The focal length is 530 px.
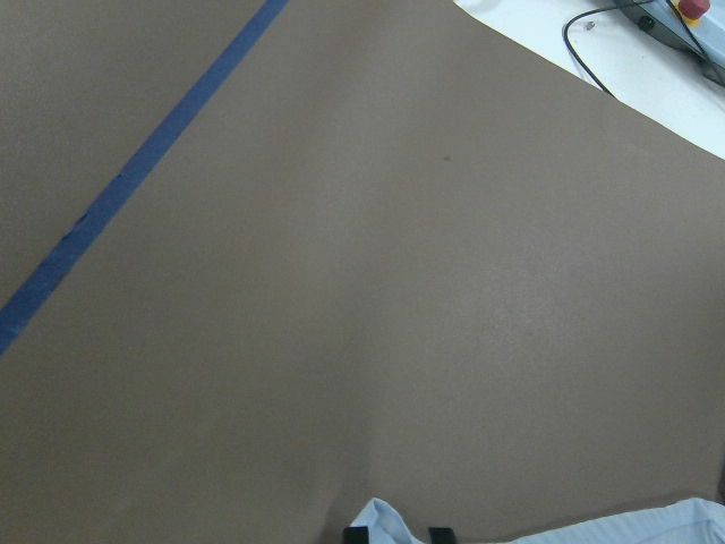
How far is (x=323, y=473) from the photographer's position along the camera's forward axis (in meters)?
0.194

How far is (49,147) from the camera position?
215 millimetres

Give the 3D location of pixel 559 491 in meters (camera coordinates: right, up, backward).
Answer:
(0.081, -0.090, -0.218)

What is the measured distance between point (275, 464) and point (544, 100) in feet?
0.849

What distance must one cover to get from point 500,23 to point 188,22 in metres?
0.358

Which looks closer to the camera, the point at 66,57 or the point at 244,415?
the point at 244,415

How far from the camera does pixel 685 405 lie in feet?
0.839

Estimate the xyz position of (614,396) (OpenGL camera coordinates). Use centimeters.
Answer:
(11.7, -5.6, -24.6)

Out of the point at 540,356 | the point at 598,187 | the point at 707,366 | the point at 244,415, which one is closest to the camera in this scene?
the point at 244,415

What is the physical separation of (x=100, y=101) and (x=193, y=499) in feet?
0.561

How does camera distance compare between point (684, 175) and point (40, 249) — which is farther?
point (684, 175)

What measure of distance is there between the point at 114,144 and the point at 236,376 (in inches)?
4.45

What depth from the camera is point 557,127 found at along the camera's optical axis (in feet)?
1.026

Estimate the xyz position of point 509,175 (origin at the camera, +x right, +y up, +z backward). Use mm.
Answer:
(79, 54, -285)

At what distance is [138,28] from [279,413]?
0.195 meters

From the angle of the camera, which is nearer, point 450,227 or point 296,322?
point 296,322

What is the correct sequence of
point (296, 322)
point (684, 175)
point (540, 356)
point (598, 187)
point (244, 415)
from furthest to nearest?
point (684, 175) > point (598, 187) > point (540, 356) > point (296, 322) > point (244, 415)

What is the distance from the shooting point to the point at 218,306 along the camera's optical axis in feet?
0.684

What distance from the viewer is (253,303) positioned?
21.3 cm

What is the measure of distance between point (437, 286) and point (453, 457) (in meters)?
0.075

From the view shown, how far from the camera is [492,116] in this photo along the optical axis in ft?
0.985

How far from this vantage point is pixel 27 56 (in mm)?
230

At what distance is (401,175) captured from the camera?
263 millimetres
